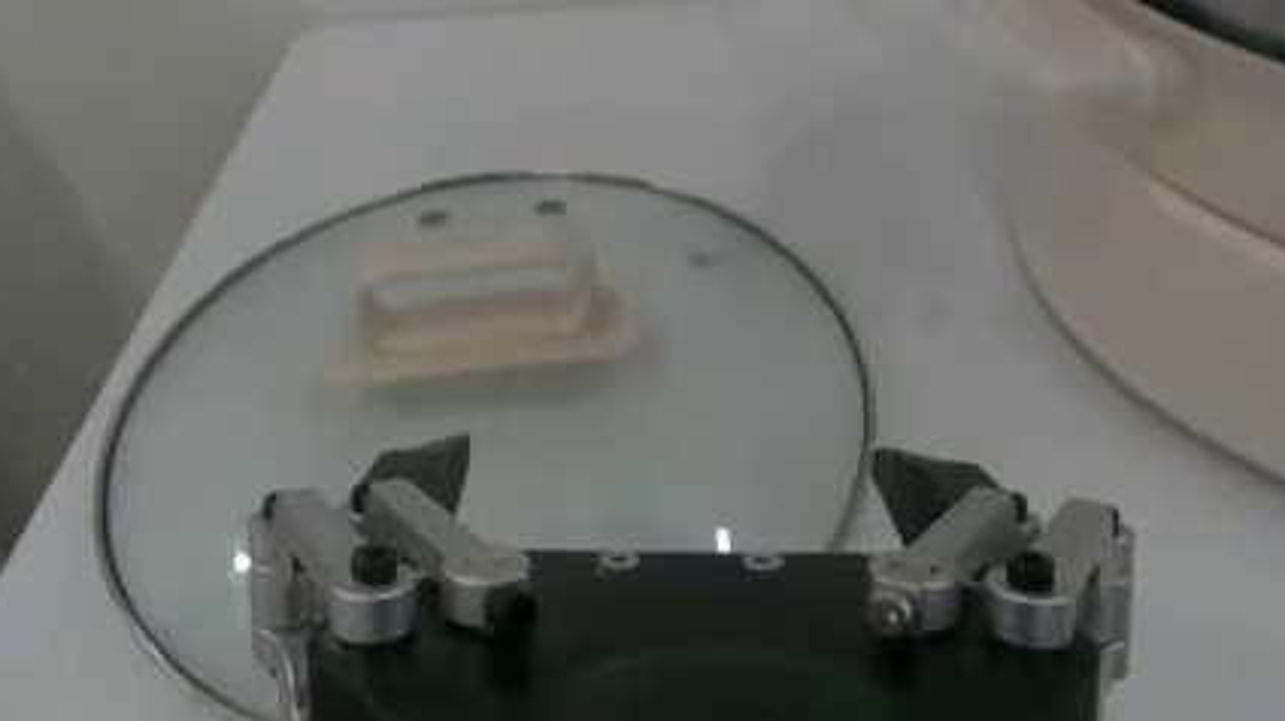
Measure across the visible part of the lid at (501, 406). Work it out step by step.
Physical span ≈ 28.5 cm
Edge pixels: (101, 538), (829, 299)
Span in the image = √((829 - 101)² + (538 - 299)²) = 766 px
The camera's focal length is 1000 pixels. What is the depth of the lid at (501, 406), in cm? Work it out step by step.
Distance = focal length × physical span / span in the image = 1000 × 28.5 / 766 = 37.2 cm
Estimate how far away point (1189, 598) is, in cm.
30.7
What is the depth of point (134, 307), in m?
0.788
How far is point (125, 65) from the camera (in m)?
0.667
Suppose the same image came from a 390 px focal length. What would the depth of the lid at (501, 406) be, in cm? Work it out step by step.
Distance = focal length × physical span / span in the image = 390 × 28.5 / 766 = 14.5 cm
